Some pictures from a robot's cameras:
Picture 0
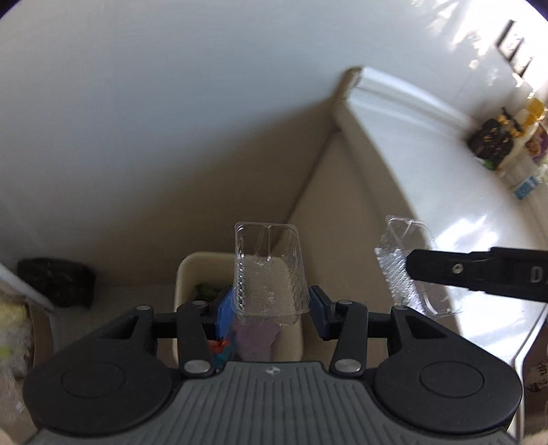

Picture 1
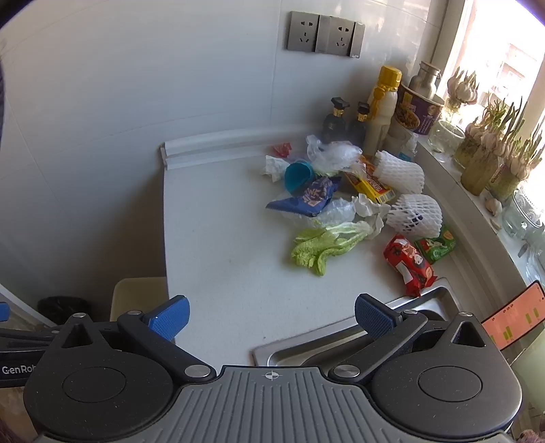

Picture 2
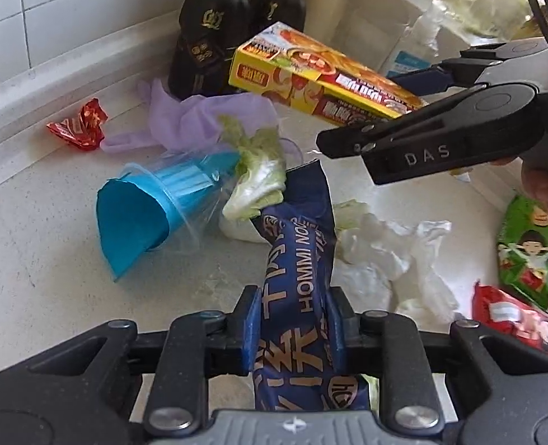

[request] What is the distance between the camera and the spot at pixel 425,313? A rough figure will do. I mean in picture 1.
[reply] About 39 cm.
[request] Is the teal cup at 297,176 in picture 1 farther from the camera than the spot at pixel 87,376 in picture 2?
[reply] Yes.
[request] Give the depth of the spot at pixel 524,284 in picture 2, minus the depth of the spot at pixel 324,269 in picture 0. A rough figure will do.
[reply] -16 cm.
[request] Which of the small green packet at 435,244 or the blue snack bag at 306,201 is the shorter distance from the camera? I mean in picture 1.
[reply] The blue snack bag.
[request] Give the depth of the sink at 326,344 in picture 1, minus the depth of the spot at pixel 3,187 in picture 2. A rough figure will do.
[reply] 10 cm.
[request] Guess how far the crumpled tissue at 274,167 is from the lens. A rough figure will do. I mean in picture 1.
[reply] About 51 cm.
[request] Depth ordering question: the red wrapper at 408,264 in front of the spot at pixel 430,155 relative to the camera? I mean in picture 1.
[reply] Yes.
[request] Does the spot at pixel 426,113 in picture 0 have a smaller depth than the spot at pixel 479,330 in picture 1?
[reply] No.
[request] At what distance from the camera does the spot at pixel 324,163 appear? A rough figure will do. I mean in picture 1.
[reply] About 43 cm.
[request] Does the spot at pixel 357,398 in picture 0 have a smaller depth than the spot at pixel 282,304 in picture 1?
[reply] Yes.
